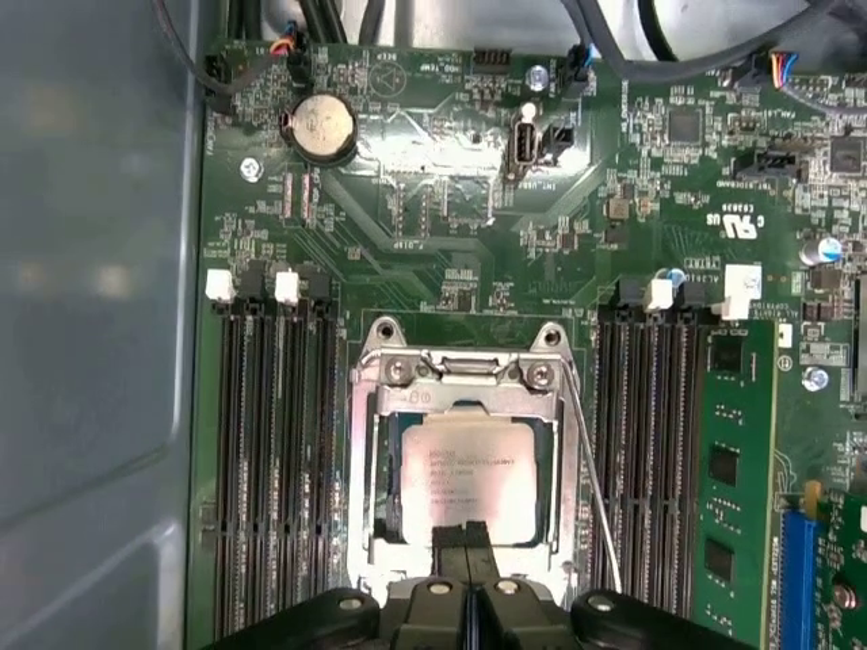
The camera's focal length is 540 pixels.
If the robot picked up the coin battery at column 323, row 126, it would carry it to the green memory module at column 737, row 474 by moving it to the right in the frame.
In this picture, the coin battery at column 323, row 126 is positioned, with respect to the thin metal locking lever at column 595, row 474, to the left.
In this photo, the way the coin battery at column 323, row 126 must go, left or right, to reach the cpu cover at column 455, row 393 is right.
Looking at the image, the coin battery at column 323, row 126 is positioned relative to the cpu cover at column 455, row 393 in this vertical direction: up.
